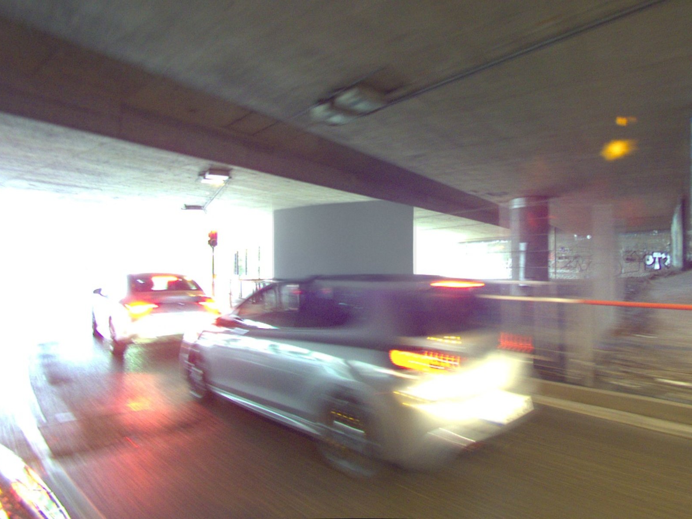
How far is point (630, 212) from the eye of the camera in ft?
82.6

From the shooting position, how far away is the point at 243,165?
1376 cm

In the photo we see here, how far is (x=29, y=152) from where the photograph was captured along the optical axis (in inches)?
461

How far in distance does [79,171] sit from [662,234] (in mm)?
43169

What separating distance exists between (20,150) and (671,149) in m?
17.2

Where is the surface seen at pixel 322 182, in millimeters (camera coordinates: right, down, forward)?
(-898, -2921, 16856)

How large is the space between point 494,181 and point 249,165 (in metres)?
8.51

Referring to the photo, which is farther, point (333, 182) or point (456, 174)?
point (333, 182)

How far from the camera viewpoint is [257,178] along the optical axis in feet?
50.9

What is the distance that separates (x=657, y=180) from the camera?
15451 millimetres

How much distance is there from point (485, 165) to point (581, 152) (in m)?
2.57

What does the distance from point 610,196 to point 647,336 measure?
51.1ft

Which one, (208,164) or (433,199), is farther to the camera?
(433,199)

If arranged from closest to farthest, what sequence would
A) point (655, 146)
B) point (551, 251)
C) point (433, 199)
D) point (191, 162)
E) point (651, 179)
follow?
point (655, 146) < point (191, 162) < point (651, 179) < point (551, 251) < point (433, 199)

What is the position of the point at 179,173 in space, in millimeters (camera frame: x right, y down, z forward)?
(-5480, -2773, 14483)

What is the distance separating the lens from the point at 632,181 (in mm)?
15512

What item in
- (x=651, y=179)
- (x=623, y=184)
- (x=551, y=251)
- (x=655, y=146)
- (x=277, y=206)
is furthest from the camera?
(x=277, y=206)

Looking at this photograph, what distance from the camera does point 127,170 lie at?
14.0 meters

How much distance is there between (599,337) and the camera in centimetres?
687

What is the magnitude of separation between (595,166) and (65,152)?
15.3 m

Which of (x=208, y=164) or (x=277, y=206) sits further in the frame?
(x=277, y=206)

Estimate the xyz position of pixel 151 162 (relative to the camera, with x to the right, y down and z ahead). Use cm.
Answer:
(-579, -279, 1307)

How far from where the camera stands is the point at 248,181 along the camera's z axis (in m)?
16.2
